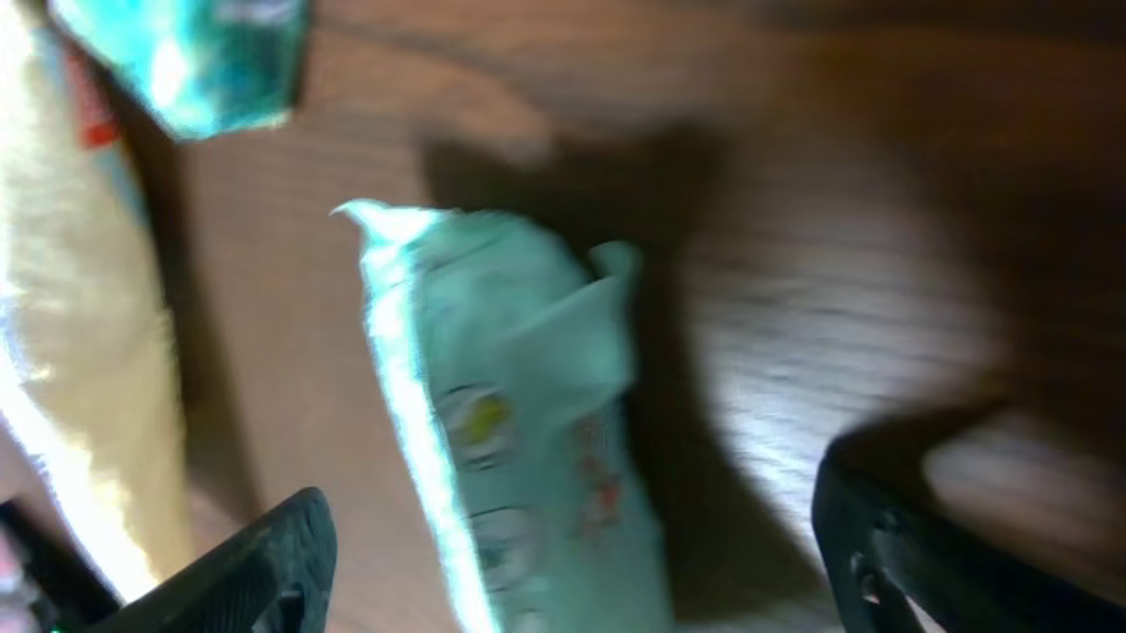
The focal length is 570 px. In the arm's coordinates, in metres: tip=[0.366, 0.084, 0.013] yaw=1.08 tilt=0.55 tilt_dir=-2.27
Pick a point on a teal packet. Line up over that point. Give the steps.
Teal packet: pixel (498, 333)
Going straight down, the gripper lands at: (556, 523)
Gap right in the picture ≈ -0.009 m
Gap up in the picture ≈ 0.032 m
Picture right, in the arm's axes = (cos(yaw), sin(yaw)) = (cos(1.08), sin(1.08)) = (0.471, 0.882)
Picture up, in the arm's axes = (-sin(yaw), cos(yaw)) = (-0.882, 0.471)
Move = gap right × picture right + gap up × picture up = -0.009 × (0.471, 0.882) + 0.032 × (-0.882, 0.471) = (-0.032, 0.007) m
New position = tip + move = (0.366, 0.084) + (-0.032, 0.007) = (0.334, 0.091) m
Distance to move = √((-0.032)² + 0.007²) = 0.033 m
Lined up before the move (within 0.02 m)? 0.033 ≥ 0.02, so no
